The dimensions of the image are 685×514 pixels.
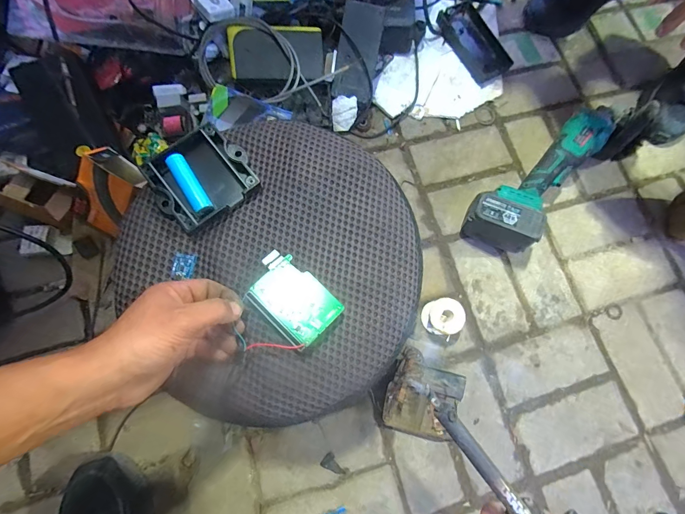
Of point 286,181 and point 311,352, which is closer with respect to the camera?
point 311,352

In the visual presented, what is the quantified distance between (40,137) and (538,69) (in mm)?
929

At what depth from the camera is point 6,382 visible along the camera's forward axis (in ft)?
0.653

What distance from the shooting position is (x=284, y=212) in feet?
1.129

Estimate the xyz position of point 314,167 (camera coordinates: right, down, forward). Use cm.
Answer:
(-3.0, -9.7, 34.8)

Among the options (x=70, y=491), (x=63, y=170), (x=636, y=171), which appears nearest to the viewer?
(x=70, y=491)

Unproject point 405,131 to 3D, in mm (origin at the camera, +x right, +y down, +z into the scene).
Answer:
(121, -242, 623)

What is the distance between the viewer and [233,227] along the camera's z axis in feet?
1.104

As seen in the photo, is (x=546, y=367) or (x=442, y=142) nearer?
(x=546, y=367)

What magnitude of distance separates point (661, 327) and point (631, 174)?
0.290 m

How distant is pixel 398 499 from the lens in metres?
0.476

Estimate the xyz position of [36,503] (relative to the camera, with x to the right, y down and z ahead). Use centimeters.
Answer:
(-43.3, 34.8, 45.5)

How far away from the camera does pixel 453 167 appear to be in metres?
0.609

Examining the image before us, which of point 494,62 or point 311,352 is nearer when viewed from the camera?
point 311,352

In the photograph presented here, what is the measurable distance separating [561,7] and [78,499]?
1.164m

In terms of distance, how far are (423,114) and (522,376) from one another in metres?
0.503

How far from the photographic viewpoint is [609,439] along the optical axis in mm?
507

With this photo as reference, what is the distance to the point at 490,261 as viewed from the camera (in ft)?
1.879

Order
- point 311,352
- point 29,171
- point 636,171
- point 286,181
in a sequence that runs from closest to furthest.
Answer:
point 311,352 < point 286,181 < point 29,171 < point 636,171

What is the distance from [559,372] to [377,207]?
1.461 ft

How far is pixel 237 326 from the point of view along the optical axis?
299 mm

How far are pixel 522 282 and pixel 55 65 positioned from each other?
842mm

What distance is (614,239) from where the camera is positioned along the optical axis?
23.27 inches
